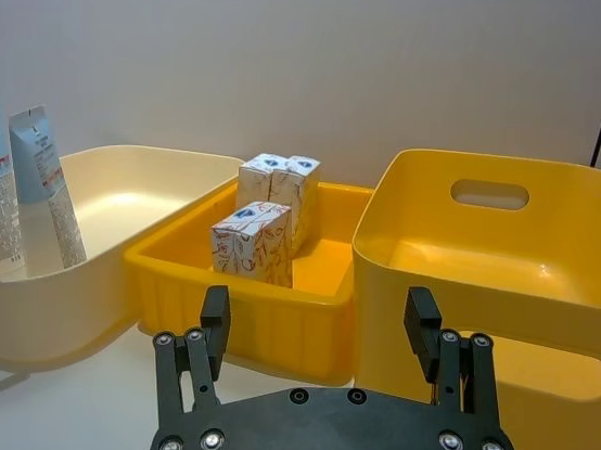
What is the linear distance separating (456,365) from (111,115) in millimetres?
610

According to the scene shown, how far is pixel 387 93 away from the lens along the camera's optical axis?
47.5 cm

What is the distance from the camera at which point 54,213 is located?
0.32 m

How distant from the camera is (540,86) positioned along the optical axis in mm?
422

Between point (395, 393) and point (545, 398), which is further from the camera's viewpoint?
point (395, 393)

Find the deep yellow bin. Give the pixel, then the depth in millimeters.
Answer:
(486, 248), 492 millimeters

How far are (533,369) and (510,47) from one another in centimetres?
30.2

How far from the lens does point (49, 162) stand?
0.33m

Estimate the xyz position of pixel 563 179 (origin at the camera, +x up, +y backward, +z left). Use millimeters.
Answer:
(48, -445, -274)

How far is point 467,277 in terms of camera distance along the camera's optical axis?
460 mm

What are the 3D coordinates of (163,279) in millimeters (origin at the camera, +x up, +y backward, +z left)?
(-40, -313, 101)

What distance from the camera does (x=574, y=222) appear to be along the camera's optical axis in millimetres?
445

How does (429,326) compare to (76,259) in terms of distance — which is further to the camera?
(76,259)

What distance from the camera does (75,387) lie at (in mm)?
297

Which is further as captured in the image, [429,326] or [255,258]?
[255,258]

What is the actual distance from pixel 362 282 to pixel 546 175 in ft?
1.02

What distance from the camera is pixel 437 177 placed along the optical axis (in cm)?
48.4

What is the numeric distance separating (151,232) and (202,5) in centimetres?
31.1
